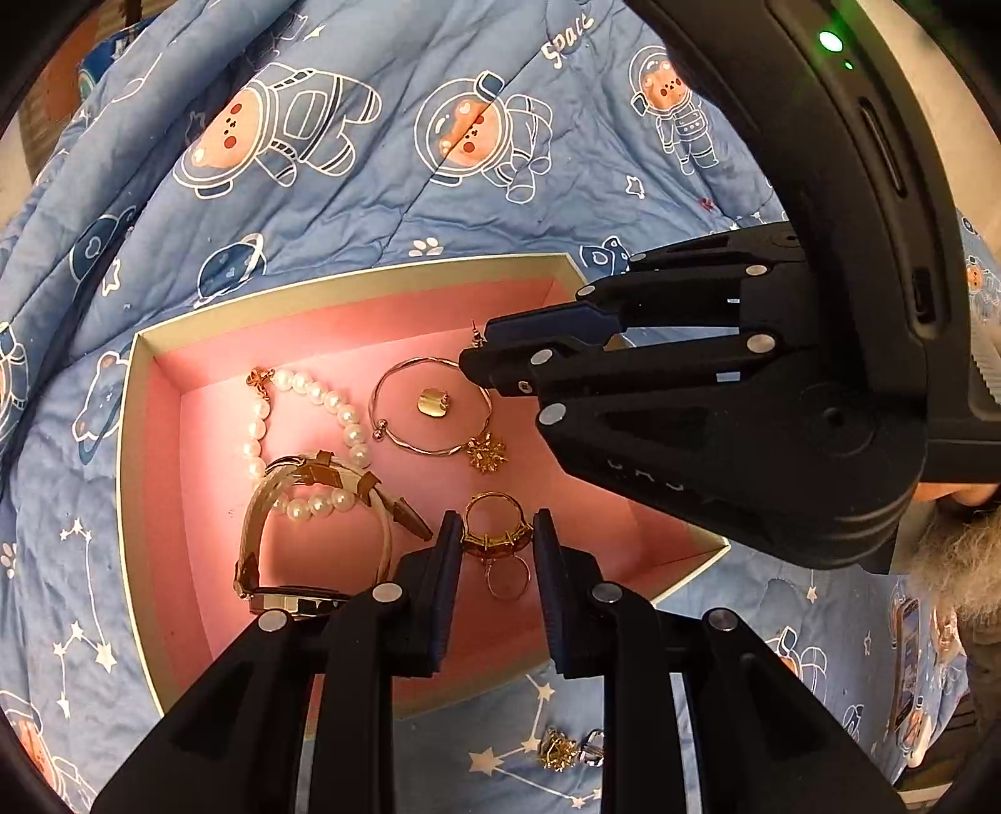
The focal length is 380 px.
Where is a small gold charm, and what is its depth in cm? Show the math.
Location: (485, 450)
Edge pixels: (473, 438), (499, 466)
Size in pixels = sqrt((499 - 473)^2 + (466 - 438)^2) = 38 px
Physical size ≈ 1.7 cm
Depth = focal length * physical size / size in pixels = 380 * 1.7 / 38 = 17.0 cm
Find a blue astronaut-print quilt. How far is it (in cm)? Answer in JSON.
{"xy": [258, 145], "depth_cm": 12.5}
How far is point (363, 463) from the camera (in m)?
0.147
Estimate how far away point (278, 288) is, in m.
0.123
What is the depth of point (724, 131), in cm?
25.3
